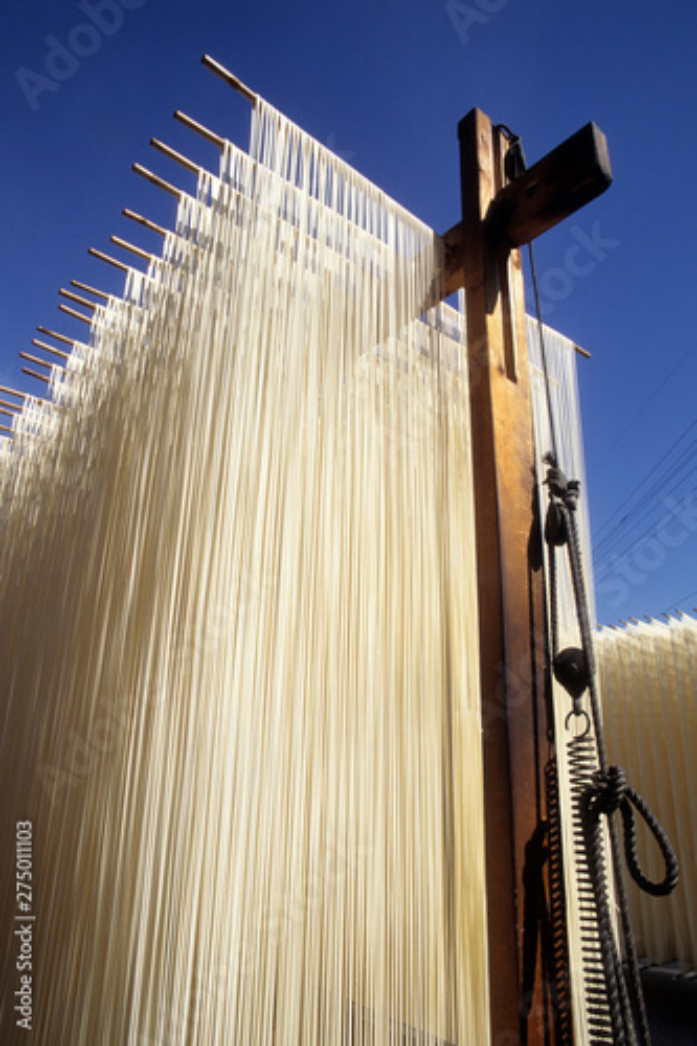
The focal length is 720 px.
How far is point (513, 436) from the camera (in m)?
1.349
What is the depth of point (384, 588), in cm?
131.9
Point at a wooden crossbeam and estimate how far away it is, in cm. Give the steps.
Location: (536, 197)
Edges: (446, 266), (605, 147)
Size in pixels = √((605 - 446)² + (266 - 147)²) = 199 px
Physical size ≈ 38.0 cm
Distance from the camera = focal length · physical size / size in pixels = 720 · 38.0 / 199 = 137.5 cm
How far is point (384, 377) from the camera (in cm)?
142.8
